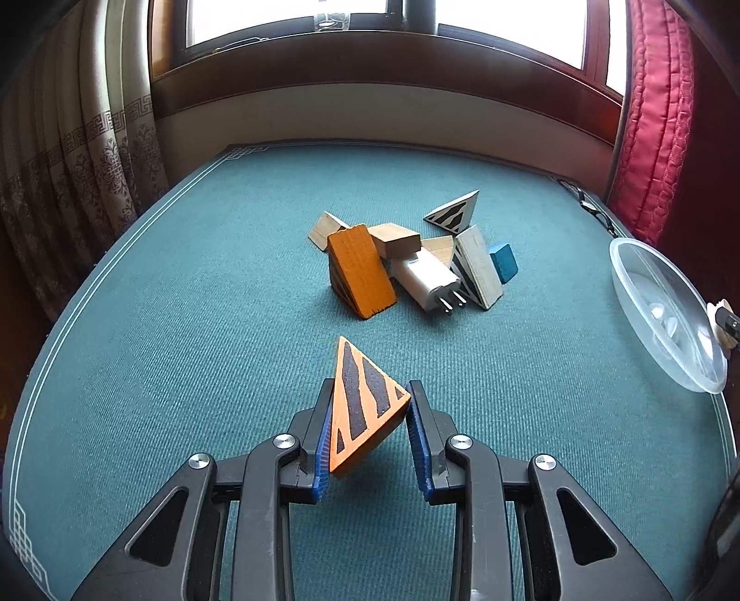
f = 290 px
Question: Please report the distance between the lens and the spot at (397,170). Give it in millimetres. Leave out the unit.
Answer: 368

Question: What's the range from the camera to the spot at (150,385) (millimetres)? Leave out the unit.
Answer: 140

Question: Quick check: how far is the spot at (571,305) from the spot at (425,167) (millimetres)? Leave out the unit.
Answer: 296

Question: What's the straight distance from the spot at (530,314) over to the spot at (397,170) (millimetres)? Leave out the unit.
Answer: 281

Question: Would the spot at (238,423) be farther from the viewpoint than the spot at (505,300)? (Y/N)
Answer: N

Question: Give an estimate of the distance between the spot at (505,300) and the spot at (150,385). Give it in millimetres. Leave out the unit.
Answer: 263

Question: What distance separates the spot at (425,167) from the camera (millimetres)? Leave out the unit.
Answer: 385

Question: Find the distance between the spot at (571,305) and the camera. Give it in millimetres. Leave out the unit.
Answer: 202

